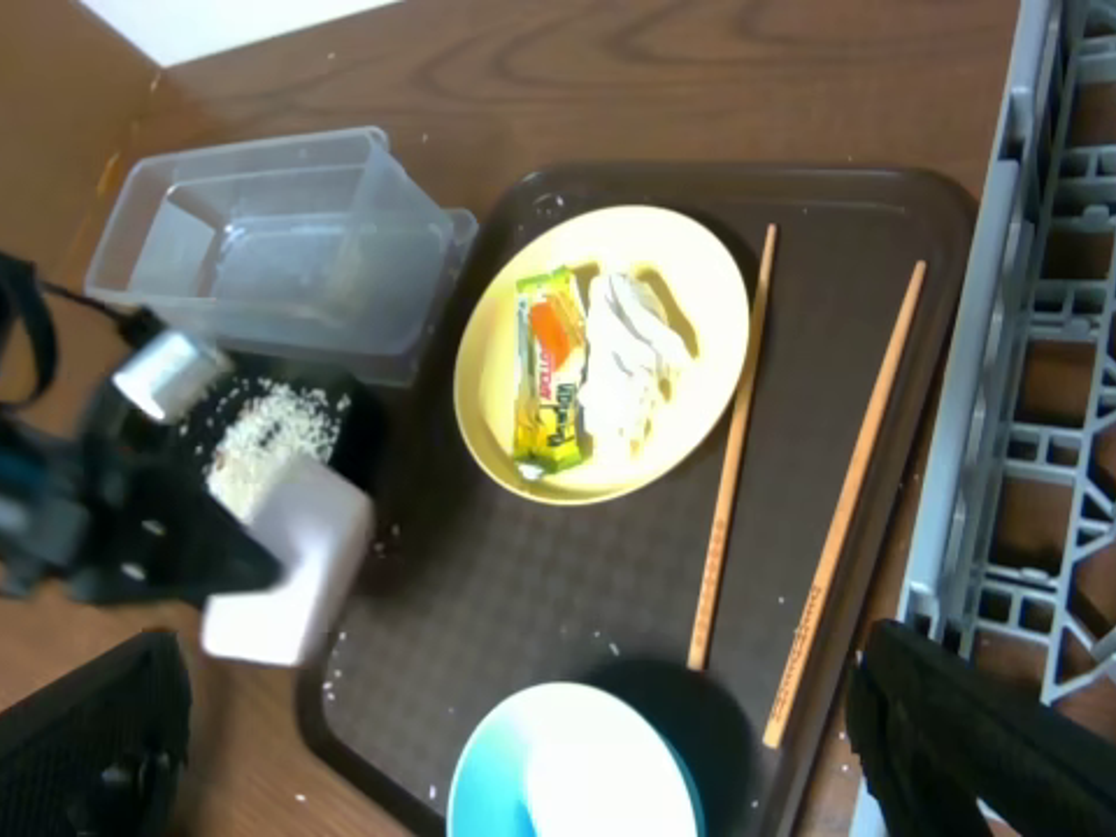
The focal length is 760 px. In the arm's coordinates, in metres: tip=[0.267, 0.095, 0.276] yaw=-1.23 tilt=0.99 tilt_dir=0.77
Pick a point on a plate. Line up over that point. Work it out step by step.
Plate: at (649, 242)
Where the gripper would land: (872, 744)
Error right in the picture ≈ -0.071 m
Error up in the picture ≈ 0.271 m
Picture right, in the arm's axes = (cos(yaw), sin(yaw)) = (cos(-1.23), sin(-1.23)) = (0.334, -0.942)
Picture up, in the arm's axes = (-sin(yaw), cos(yaw)) = (0.942, 0.334)
Move = error right · picture right + error up · picture up = -0.071 · (0.334, -0.942) + 0.271 · (0.942, 0.334) = (0.232, 0.157) m
New position = tip + move = (0.267, 0.095) + (0.232, 0.157) = (0.499, 0.252) m
Distance to move = √(0.232² + 0.157²) = 0.280 m
Lined up before moving (within 0.02 m)? 0.280 ≥ 0.02, so no
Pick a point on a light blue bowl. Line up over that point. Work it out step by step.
Light blue bowl: at (568, 766)
Where the gripper would land: (872, 744)
Error right in the picture ≈ -0.138 m
Error up in the picture ≈ -0.009 m
Picture right, in the arm's axes = (cos(yaw), sin(yaw)) = (cos(-1.23), sin(-1.23)) = (0.334, -0.942)
Picture up, in the arm's axes = (-sin(yaw), cos(yaw)) = (0.942, 0.334)
Move = error right · picture right + error up · picture up = -0.138 · (0.334, -0.942) + (-0.009) · (0.942, 0.334) = (-0.055, 0.127) m
New position = tip + move = (0.267, 0.095) + (-0.055, 0.127) = (0.212, 0.222) m
Distance to move = √((-0.055)² + 0.127²) = 0.138 m
Lined up before moving (within 0.02 m)? 0.138 ≥ 0.02, so no
